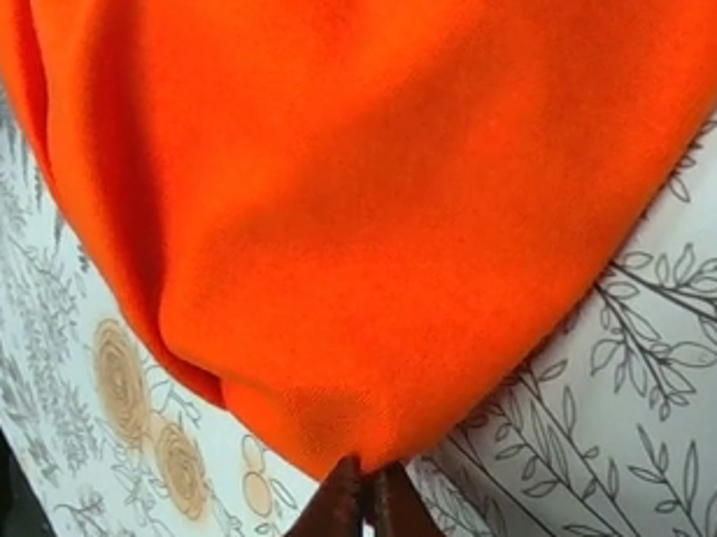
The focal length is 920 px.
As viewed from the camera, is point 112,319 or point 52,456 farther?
point 52,456

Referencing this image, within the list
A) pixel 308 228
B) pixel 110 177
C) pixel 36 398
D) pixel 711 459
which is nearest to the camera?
pixel 711 459

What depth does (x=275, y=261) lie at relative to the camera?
141 millimetres

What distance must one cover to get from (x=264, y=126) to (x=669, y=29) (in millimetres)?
59

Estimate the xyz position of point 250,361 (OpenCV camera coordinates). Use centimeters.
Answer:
(-1.7, 1.5, 14.6)

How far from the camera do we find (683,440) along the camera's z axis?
11.5 cm

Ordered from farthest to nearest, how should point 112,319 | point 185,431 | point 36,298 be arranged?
point 36,298, point 112,319, point 185,431

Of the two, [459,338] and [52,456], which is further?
[52,456]

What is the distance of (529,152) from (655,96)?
0.055 feet

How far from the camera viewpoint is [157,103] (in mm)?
156

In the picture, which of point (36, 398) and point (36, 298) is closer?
point (36, 298)

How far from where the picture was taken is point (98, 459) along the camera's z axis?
0.991 ft

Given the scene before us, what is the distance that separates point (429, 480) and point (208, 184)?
6.3 centimetres

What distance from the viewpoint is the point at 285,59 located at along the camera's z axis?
133 mm

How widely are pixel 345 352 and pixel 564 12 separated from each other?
0.057m

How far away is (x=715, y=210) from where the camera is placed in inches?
4.25

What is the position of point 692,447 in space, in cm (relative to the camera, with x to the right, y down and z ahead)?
(4.3, 2.3, 11.4)

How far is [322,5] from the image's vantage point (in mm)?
130

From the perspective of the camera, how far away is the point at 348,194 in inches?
5.15

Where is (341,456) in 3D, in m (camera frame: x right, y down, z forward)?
(-0.003, 0.030, 0.143)

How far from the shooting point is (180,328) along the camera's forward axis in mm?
153

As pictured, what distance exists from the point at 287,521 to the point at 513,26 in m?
0.130

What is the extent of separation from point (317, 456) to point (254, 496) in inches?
2.88
